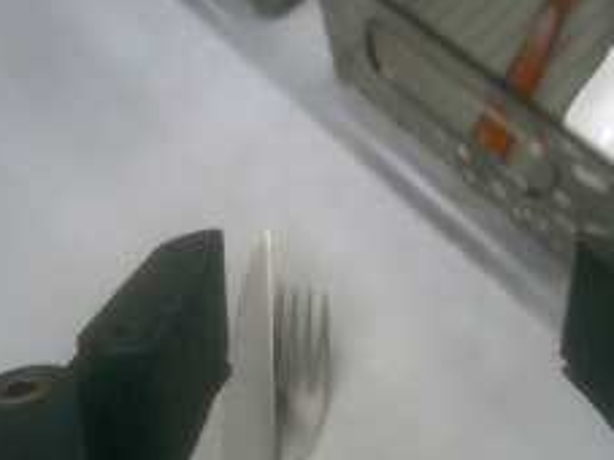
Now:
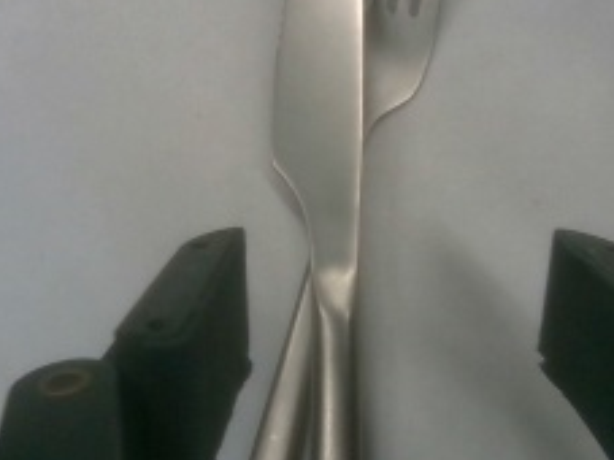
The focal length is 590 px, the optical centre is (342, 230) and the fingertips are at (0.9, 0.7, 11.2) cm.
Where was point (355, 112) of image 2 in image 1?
[268, 454]
